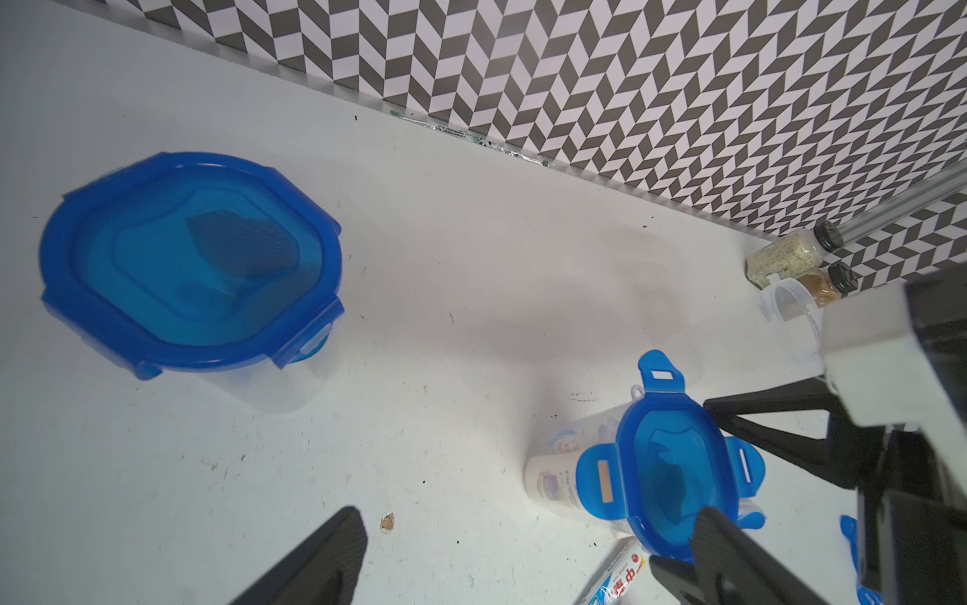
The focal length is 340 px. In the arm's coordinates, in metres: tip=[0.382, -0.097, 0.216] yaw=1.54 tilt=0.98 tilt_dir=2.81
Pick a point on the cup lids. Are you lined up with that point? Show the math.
Cup lids: at (189, 256)
Where the gripper would land if lowered straight down: (406, 505)
Error right in the image ≈ -0.120 m
Error up in the image ≈ 0.088 m
Image right, in the arm's axes = (cos(yaw), sin(yaw)) = (cos(1.54), sin(1.54)) = (0.031, 1.000)
Image up, in the arm's axes = (-sin(yaw), cos(yaw)) = (-1.000, 0.031)
Move = error right * image right + error up * image up = -0.120 * (0.031, 1.000) + 0.088 * (-1.000, 0.031) = (-0.092, -0.117) m
Target = tip + move = (0.382, -0.097) + (-0.092, -0.117) = (0.290, -0.214) m
Length of the move = sqrt((-0.092)^2 + (-0.117)^2) = 0.149 m
Lined up (within 0.02 m)? 0.149 >= 0.02, so no
